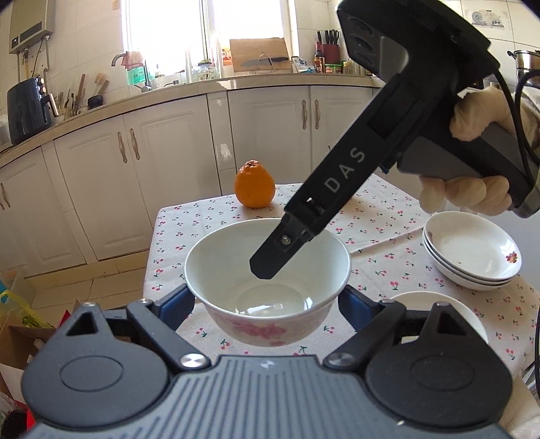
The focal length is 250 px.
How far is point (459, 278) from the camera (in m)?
0.25
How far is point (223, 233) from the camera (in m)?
0.18
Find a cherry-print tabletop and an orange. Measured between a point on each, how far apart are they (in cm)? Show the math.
Cherry-print tabletop: pixel (381, 257), depth ≈ 35.3 cm
Orange: pixel (255, 184), depth ≈ 47.5 cm
Offset across the image ≈ 23.4 cm
Depth offset = 47.5 − 35.3 = 12.2 cm
Distance = √(offset across the image² + depth offset²) = √(23.4² + 12.2²) = 26.4 cm
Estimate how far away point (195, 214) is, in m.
0.50
